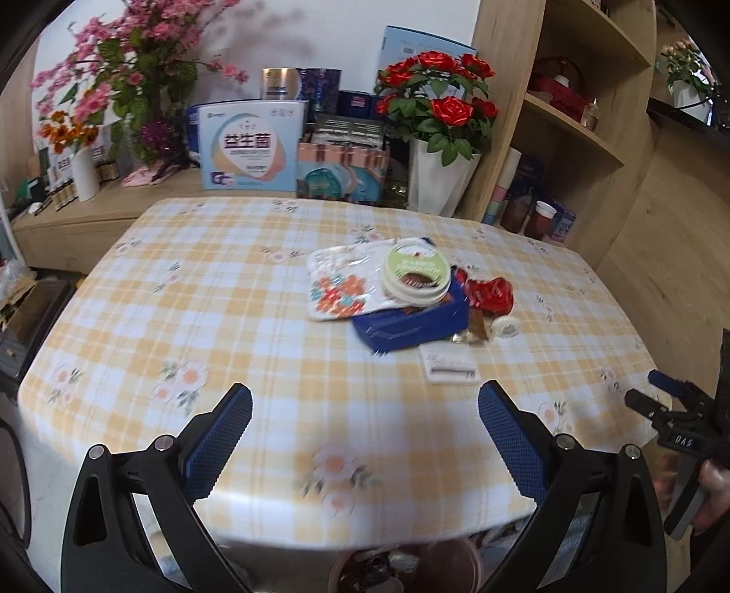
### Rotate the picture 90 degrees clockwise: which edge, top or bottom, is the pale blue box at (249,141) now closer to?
top

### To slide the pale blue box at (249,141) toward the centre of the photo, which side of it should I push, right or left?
left

